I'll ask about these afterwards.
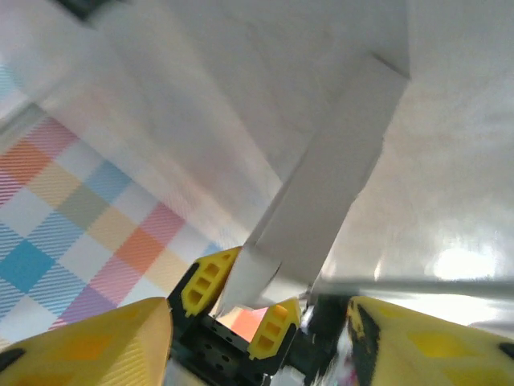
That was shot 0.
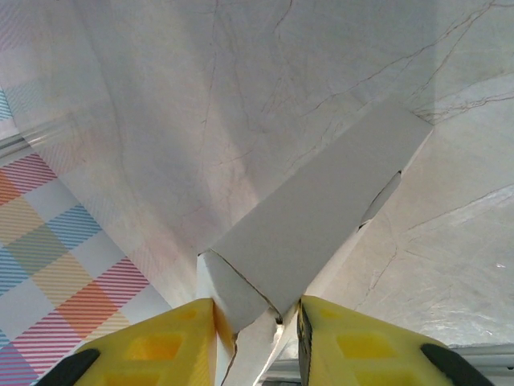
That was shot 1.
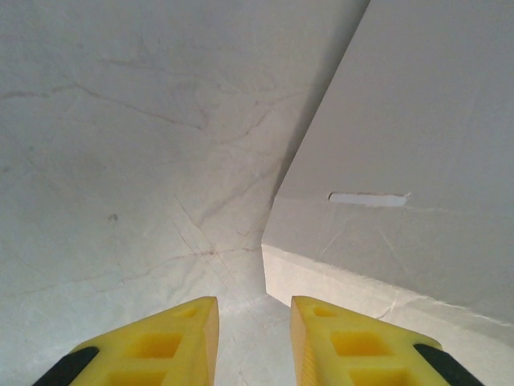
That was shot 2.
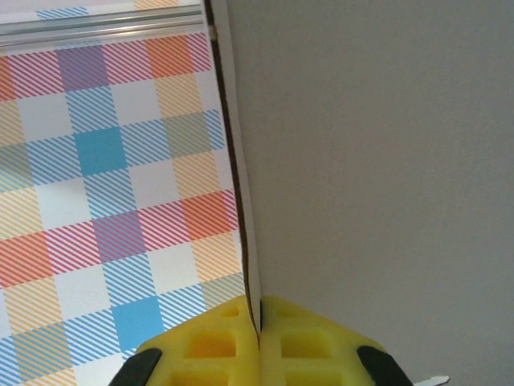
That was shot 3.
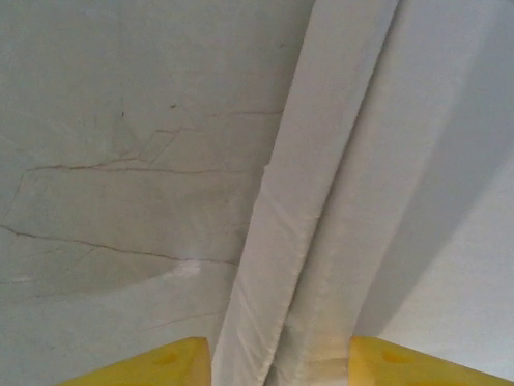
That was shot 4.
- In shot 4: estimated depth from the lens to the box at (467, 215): 13.7 cm.
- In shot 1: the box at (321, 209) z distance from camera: 10.6 cm.
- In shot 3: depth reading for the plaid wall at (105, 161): 63.0 cm.
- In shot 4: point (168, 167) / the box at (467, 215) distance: 10.3 cm.
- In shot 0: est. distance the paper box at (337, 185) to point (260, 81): 13.3 cm.
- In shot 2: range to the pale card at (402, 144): 13.4 cm.
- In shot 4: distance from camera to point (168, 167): 10.0 cm.
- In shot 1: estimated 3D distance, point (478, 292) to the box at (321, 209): 14.9 cm.
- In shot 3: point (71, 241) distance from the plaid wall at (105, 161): 16.9 cm.
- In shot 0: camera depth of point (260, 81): 24.2 cm.
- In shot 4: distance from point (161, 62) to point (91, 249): 4.8 cm.
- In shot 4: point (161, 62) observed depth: 9.1 cm.
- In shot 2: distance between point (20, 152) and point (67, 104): 2.8 cm.
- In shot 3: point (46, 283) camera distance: 59.2 cm.
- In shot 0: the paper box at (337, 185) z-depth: 14.3 cm.
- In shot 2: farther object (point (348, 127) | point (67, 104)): Point (348, 127).
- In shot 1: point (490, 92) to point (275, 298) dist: 12.9 cm.
